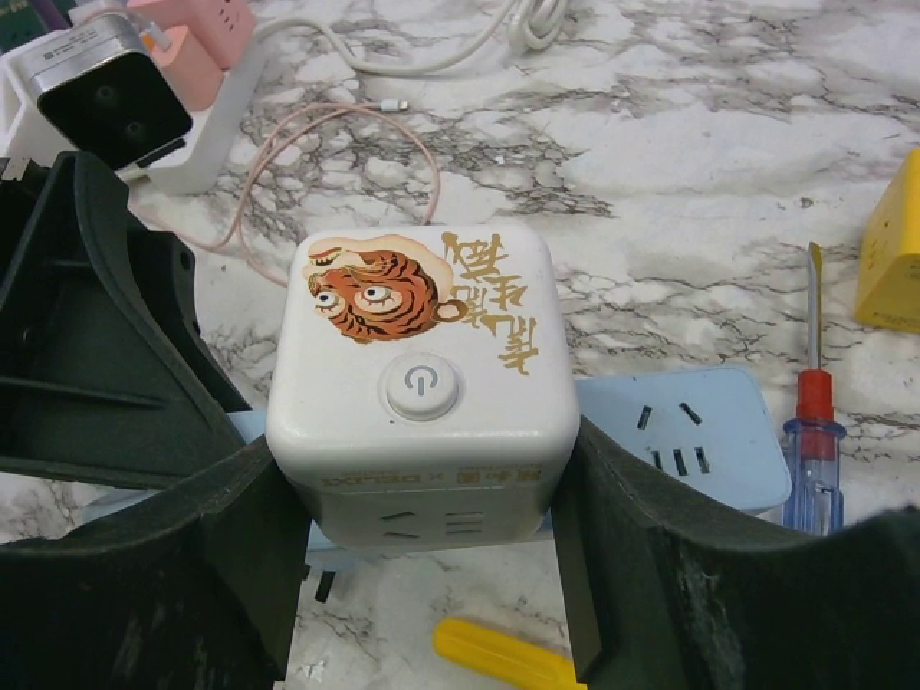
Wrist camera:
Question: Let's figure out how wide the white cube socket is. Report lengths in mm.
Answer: ~54 millimetres

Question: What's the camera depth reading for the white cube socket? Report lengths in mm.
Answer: ~96 millimetres

